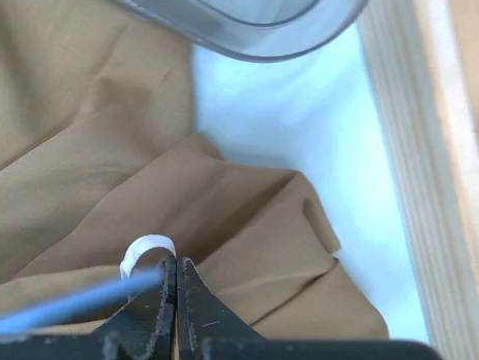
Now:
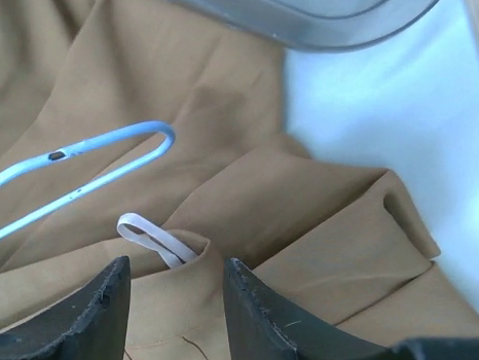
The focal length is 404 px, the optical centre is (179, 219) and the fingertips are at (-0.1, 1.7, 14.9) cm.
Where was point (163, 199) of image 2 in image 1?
[69, 205]
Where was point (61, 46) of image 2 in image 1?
out of view
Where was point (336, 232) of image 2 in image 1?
[255, 236]
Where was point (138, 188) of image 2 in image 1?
[37, 194]
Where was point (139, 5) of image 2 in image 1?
out of view
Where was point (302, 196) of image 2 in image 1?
[219, 200]
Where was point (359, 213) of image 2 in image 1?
[275, 215]
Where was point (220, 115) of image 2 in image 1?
[129, 113]
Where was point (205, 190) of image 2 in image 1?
[117, 196]
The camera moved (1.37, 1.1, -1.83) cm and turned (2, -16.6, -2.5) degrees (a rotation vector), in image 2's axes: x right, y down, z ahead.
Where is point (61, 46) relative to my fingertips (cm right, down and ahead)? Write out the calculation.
Same point in image 1: out of view, so can't triangulate
Estimated depth ≈ 24.2 cm
Right of the camera ≈ -7.2 cm
Down from the camera ≈ -10.5 cm
Offset = (right, down, depth) − fingertips = (-7.2, -10.5, 24.2) − (-0.1, 1.7, 14.9) = (-7.1, -12.2, 9.3) cm
Is that point where the fingertips would close? no
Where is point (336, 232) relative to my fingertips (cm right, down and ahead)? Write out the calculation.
Same point in image 1: (255, 236)
Lens distortion: small
Without the rotation = (255, 236) rotated by (-2, 16.6, 2.5) degrees = (386, 259)
Shift in x = 386 − 336 = 50 px
Pixels from centre = 386 − 179 = 207 px
Depth = (focal length × move right − pixels from centre × move ahead) / shift = (404 × 1.37 − 207 × (-1.83)) / 50 = (553.48 − (-378.81)) / 50 = 932.29 / 50 = 18.6 cm
Right of the camera = (x − centre x) × depth / focal length = (336 − 179) × 18.6 / 404 = 7.2 cm
Down from the camera = (y − centre y) × depth / focal length = (232 − 219) × 18.6 / 404 = 0.6 cm
Offset = (right, down, depth) − fingertips = (7.2, 0.6, 18.6) − (-0.1, 1.7, 14.9) = (7.3, -1.1, 3.7) cm
Is that point where the fingertips would close? no
